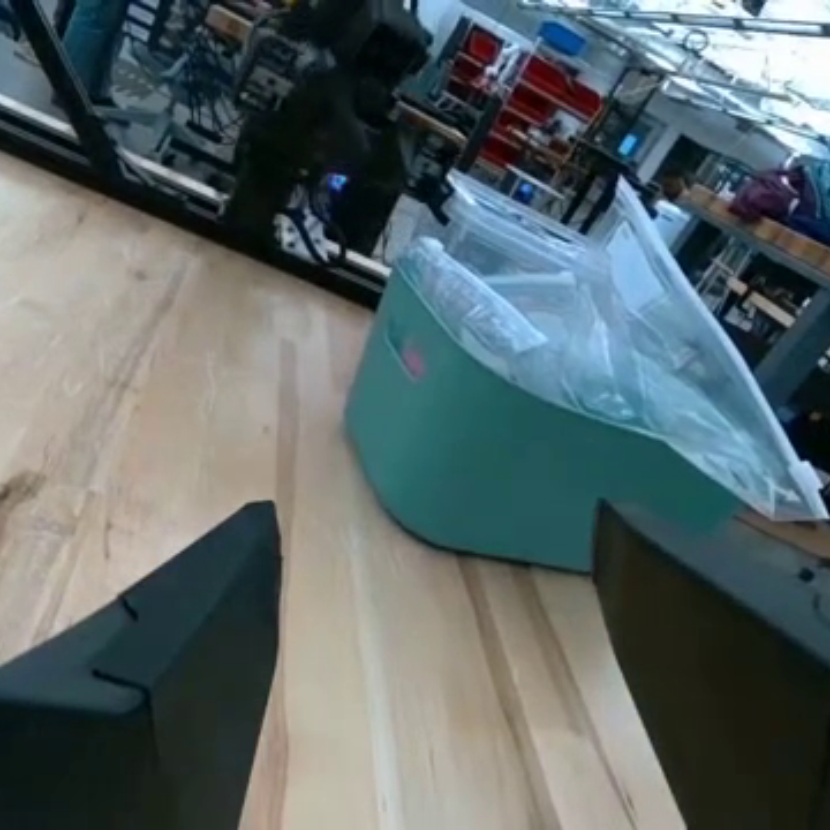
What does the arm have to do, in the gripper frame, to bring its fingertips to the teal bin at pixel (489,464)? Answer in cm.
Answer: It's 5.9 cm to the right, 11.5 cm down and 27.4 cm forward in the gripper's frame.
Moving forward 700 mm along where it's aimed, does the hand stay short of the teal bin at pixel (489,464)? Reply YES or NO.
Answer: NO
